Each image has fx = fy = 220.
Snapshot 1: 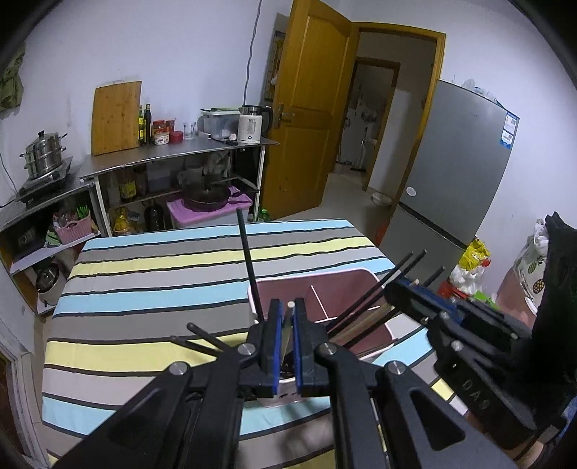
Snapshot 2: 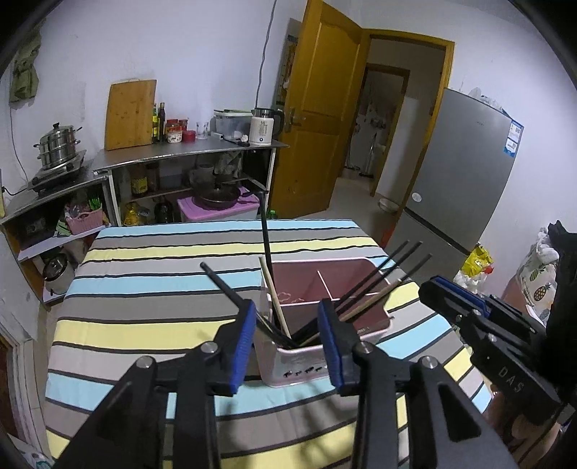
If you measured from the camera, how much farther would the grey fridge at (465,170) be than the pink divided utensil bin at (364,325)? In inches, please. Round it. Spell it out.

Twenty inches.

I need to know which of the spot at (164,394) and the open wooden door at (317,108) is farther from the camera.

The open wooden door at (317,108).

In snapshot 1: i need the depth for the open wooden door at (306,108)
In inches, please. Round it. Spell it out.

Fifty-six inches.

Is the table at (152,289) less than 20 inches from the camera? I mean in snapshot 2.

Yes.

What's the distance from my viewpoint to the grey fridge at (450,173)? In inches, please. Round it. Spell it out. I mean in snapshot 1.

Thirty-three inches.

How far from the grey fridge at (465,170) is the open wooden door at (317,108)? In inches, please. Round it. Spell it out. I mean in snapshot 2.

Forty-six inches.

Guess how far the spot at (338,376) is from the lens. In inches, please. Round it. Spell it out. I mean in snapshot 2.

Three inches.

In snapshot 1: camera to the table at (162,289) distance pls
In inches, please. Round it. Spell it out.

Thirteen inches.

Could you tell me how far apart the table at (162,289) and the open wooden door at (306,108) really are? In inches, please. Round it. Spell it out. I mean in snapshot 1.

Sixty-three inches.

